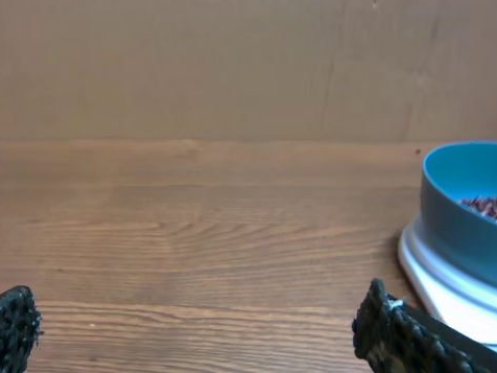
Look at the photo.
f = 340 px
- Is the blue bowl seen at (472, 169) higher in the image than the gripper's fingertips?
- Yes.
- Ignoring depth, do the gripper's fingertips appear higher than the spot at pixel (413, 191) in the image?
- No.
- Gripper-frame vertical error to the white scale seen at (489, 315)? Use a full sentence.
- The TCP, moving up or down in the end effector's frame to center on the white scale seen at (489, 315), needs to go 5.1 inches down.
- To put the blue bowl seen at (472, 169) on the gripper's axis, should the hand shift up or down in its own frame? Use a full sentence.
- In the gripper's own frame, the vertical direction toward the blue bowl seen at (472, 169) is down.
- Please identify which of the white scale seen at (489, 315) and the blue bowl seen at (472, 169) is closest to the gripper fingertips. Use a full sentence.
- Between the white scale and the blue bowl, my fingertips are closest to the white scale.
